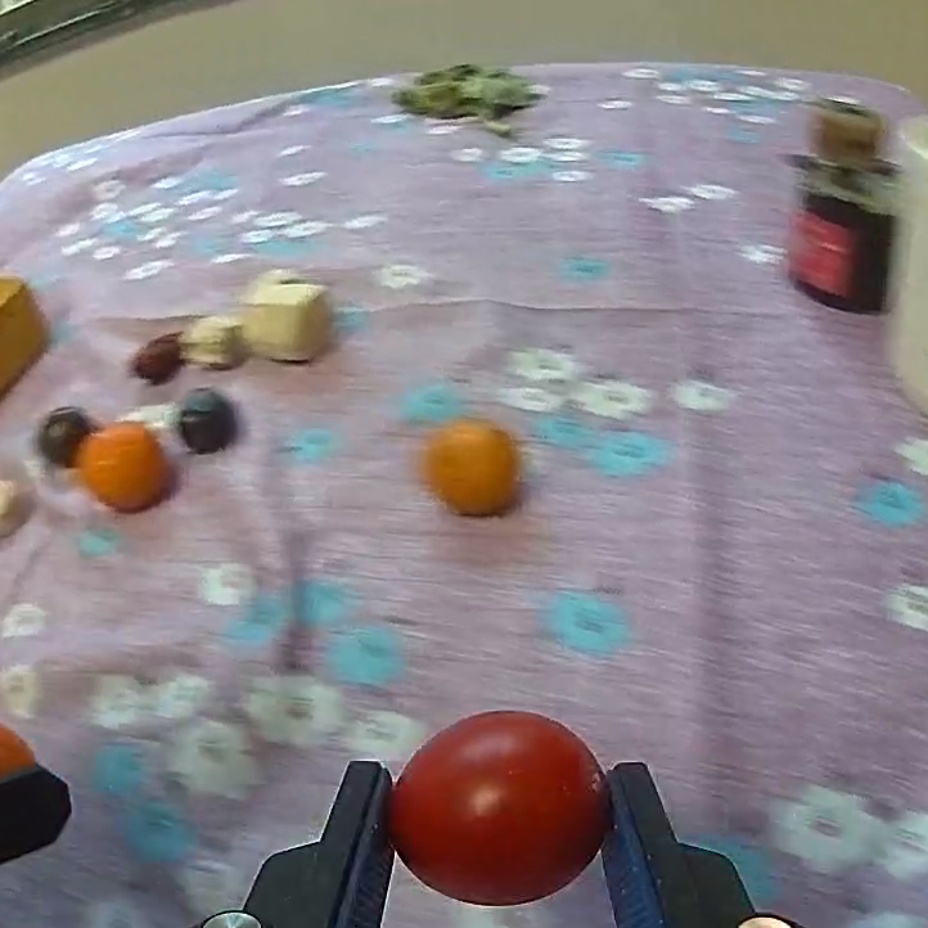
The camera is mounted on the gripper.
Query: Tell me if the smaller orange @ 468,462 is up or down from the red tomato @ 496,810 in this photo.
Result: up
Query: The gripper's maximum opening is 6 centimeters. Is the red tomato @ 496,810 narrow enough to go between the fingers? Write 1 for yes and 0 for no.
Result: 1
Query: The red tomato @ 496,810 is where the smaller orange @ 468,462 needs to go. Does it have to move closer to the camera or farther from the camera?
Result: closer
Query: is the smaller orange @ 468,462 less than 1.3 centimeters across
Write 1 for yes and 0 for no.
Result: 0
